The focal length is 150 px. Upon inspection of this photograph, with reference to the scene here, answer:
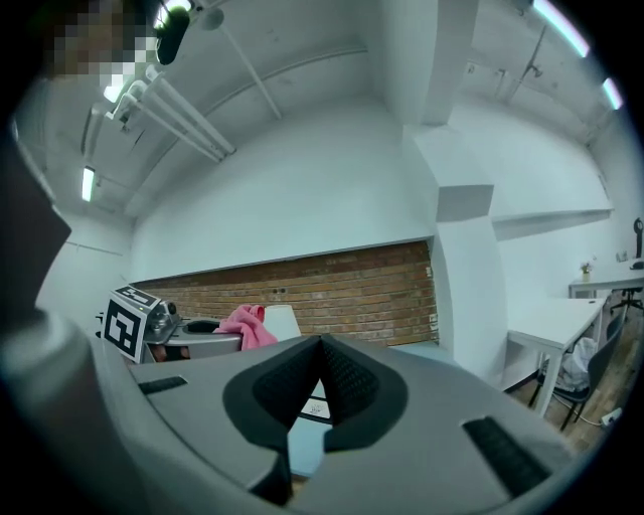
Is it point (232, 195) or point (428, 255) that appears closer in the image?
point (428, 255)

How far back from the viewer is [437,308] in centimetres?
79.0

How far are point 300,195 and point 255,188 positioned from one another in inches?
17.63

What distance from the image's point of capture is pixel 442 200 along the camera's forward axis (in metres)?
0.634

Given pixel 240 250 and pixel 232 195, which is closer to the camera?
pixel 240 250

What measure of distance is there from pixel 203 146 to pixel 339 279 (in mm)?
1924

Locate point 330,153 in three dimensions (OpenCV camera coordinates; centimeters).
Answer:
(6.5, -77.8, 101.3)

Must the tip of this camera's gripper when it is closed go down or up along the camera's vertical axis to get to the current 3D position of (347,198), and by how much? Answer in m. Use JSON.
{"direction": "up", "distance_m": 0.422}

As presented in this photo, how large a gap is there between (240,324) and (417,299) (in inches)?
38.66

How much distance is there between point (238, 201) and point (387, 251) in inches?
49.08

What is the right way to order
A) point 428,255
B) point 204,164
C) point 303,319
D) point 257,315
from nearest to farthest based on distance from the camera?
point 257,315, point 428,255, point 303,319, point 204,164

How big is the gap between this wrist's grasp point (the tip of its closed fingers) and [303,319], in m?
0.984

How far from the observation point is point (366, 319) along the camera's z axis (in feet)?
2.954

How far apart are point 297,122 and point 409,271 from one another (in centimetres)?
162.4

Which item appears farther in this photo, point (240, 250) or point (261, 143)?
point (261, 143)

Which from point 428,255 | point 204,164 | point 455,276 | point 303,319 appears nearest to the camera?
point 455,276

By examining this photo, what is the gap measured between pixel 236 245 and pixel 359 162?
1.100 meters

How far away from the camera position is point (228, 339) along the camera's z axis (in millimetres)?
154

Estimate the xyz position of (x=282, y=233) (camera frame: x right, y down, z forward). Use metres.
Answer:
(-0.269, -0.154, 1.002)

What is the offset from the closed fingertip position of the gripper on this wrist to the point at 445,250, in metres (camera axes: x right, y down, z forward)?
(0.668, -0.083, 0.575)

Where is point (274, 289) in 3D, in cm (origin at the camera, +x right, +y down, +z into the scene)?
(-35.9, 24.6, 109.6)

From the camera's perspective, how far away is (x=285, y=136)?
117.1 cm

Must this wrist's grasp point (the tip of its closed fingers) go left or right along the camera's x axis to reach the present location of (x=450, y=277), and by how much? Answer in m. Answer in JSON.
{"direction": "right", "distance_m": 0.681}

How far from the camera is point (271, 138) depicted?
1.217 metres

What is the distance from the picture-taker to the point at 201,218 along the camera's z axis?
4.221 ft

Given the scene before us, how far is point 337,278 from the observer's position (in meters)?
0.994

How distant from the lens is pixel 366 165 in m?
0.926
